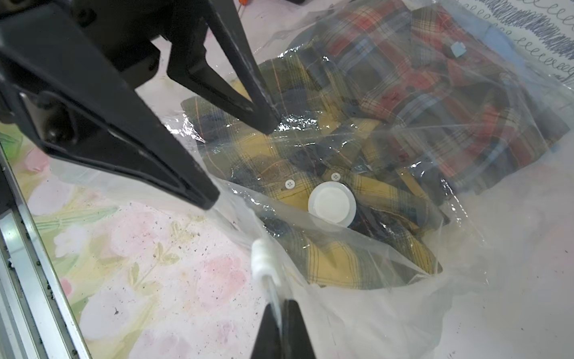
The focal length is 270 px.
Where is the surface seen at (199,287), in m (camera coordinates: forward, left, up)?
(0.353, 0.115, -0.130)

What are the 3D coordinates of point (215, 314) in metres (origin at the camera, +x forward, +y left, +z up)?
(0.344, 0.091, -0.157)

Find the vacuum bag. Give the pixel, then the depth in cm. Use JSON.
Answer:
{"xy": [521, 221], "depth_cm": 38.0}

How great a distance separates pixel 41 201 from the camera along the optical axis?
39.2 centimetres

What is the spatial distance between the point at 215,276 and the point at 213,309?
3.6cm

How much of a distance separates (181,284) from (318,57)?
0.36 meters

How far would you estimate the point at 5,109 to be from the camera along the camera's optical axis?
9.2cm

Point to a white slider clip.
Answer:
[263,259]

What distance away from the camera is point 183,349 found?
13.03 inches

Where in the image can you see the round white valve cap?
(332, 204)

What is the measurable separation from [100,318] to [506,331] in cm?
49.6

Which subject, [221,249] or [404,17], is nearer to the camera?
[221,249]

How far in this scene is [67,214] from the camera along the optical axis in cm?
38.5

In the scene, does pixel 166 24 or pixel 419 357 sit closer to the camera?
pixel 166 24

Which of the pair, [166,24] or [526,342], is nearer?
[166,24]

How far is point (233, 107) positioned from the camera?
0.484 feet

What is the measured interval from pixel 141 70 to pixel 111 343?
340 mm

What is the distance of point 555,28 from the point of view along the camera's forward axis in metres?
0.40

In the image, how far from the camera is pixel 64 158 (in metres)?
0.11

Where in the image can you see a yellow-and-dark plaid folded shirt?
[333, 263]

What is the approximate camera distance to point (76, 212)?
0.39m
